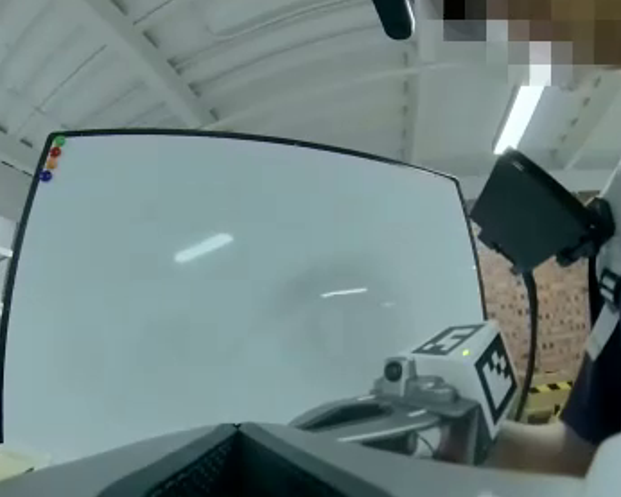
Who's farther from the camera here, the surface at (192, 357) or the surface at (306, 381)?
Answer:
the surface at (306, 381)
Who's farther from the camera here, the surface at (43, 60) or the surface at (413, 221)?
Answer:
the surface at (43, 60)
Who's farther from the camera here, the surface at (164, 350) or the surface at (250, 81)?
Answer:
the surface at (250, 81)
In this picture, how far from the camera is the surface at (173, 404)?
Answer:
37.8 cm
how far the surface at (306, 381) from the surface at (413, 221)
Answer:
47.9 cm
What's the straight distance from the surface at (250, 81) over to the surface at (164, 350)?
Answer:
180.3 cm
